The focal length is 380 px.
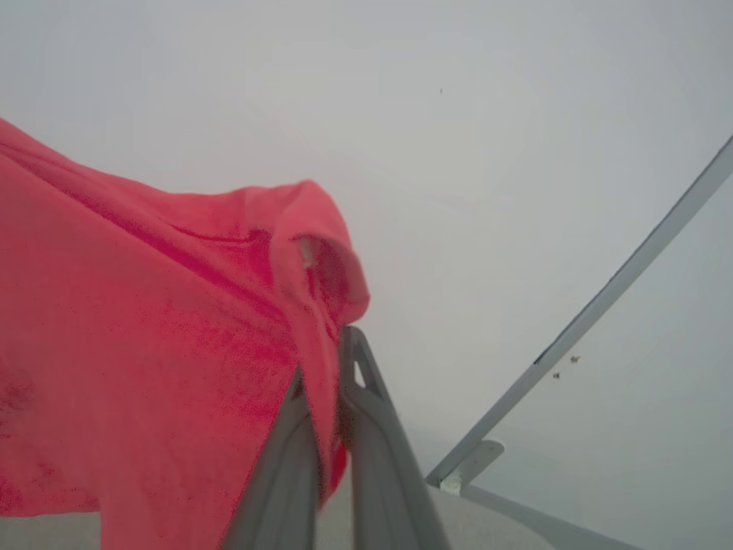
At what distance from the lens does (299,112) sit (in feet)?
1.164

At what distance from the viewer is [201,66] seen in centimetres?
33.4

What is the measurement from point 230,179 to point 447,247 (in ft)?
0.815

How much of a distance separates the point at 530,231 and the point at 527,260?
0.037 m

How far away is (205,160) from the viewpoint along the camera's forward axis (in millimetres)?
382

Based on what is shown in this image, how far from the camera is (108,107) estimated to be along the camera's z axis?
1.167 ft

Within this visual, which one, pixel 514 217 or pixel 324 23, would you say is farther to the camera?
pixel 514 217

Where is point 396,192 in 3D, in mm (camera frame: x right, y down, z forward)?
(30, -84, 395)

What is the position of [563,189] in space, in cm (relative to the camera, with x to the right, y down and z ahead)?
(19.2, -8.4, 39.1)

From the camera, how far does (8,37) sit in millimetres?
321

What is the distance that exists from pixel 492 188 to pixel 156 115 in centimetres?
34.6

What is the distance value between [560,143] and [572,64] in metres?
0.066

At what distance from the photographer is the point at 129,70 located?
0.337 meters

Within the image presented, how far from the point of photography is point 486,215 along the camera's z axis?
0.406 m

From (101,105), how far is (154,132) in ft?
0.193

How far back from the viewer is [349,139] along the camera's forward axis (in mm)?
367

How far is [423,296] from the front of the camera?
46.5 cm

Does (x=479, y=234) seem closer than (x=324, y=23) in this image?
No

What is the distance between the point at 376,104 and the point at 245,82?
124mm

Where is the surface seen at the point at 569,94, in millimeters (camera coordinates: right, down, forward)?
(175, -157, 342)
